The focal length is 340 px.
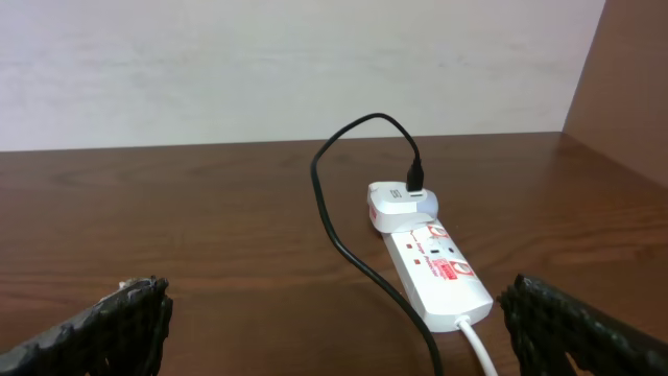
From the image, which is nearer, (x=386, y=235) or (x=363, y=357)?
(x=363, y=357)

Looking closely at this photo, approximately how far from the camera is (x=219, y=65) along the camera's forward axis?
537 mm

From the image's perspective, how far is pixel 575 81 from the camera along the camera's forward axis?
63.2cm

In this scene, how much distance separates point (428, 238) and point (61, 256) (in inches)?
14.91

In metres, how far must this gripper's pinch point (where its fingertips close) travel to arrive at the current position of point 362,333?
0.198

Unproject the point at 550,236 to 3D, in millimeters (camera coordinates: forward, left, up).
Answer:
(385, -252, -58)

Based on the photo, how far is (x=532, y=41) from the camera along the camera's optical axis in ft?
1.914

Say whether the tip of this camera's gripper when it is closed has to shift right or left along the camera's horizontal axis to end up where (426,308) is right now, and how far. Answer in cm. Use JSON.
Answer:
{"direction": "right", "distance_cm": 7.6}

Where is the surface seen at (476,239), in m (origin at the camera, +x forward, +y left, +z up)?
(0.377, -0.163, -0.060)

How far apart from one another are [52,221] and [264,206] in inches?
9.93

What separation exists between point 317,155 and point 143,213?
0.259 metres

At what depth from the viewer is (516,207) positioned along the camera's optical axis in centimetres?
43.5

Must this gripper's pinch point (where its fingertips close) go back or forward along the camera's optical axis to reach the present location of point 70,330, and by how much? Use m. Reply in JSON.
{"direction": "back", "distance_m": 0.029}

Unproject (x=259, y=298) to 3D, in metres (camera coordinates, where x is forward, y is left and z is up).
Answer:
(0.303, 0.064, -0.100)

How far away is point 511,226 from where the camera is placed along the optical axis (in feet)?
1.316

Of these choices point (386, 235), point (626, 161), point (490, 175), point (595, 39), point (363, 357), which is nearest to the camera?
point (363, 357)

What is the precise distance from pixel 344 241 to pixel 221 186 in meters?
0.205

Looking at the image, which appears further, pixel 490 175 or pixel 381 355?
pixel 490 175

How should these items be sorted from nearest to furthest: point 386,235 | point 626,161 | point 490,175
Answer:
point 386,235, point 490,175, point 626,161

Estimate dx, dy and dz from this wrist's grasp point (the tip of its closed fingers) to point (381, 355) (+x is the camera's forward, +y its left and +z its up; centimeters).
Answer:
(16.1, -3.9, -9.3)

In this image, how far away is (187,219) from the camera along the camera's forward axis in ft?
1.332

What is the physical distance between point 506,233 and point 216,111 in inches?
18.65

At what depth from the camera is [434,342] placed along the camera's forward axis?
10.33 inches

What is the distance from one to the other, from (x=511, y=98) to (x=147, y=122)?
25.82 inches

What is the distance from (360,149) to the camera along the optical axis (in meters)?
0.578

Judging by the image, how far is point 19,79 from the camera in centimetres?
50.9

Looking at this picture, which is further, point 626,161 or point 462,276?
point 626,161
